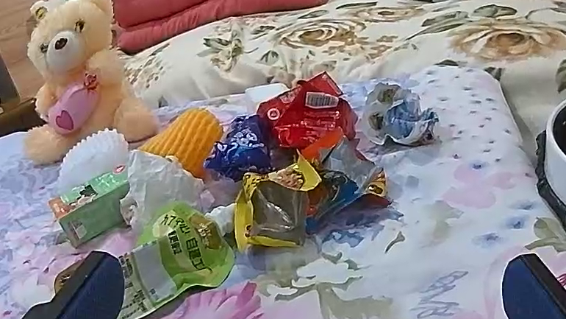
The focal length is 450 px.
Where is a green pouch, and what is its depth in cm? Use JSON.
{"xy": [181, 251], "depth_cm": 28.0}
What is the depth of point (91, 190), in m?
0.367
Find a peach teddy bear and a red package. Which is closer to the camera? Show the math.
Peach teddy bear: at (87, 95), depth ≈ 52.2 cm
Red package: at (315, 108), depth ≈ 40.3 cm
Comparison: 40.3 < 52.2
Answer: red package
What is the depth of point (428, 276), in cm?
24.0
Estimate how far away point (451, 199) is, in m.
0.306
